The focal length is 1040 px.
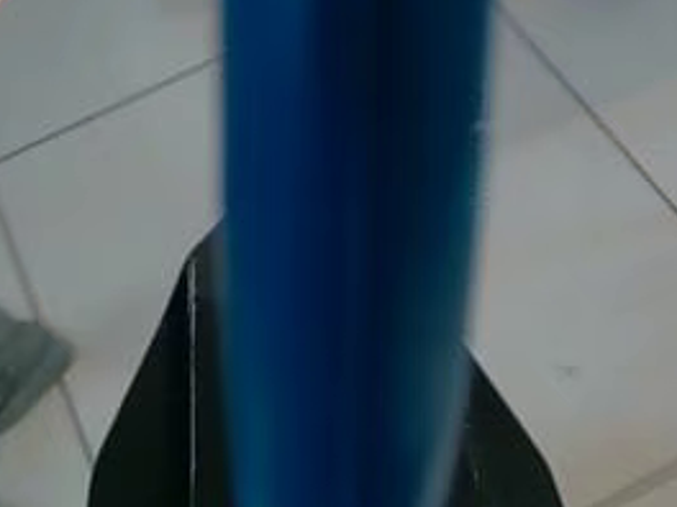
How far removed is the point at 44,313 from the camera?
925mm

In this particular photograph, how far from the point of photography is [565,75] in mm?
960

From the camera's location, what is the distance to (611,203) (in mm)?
893

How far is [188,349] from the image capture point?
0.253 ft

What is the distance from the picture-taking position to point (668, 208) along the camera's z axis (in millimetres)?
887

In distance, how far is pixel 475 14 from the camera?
62 mm

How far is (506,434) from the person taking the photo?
8.4 centimetres

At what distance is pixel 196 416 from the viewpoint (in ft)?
0.231

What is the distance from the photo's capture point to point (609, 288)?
0.862 meters
